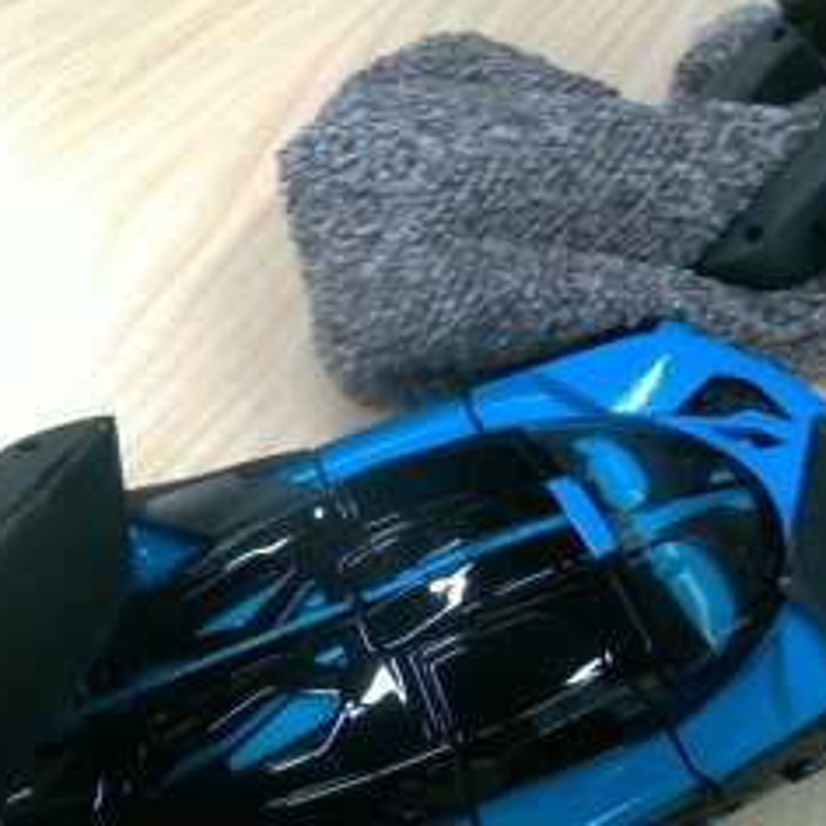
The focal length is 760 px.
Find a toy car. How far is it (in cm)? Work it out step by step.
Position in the image: (463, 628)
Edge pixels: (87, 685), (785, 552)
Apparent span = √((785 − 87)² + (685 − 552)²) = 711 px
Actual span ≈ 7.8 cm
Distance = focal length × actual span ÷ apparent span = 760 × 7.8 ÷ 711 = 8.3 cm
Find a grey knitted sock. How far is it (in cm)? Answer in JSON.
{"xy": [512, 204], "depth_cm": 11.8}
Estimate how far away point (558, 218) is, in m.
0.120
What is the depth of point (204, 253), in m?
0.174
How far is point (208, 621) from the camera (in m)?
0.082
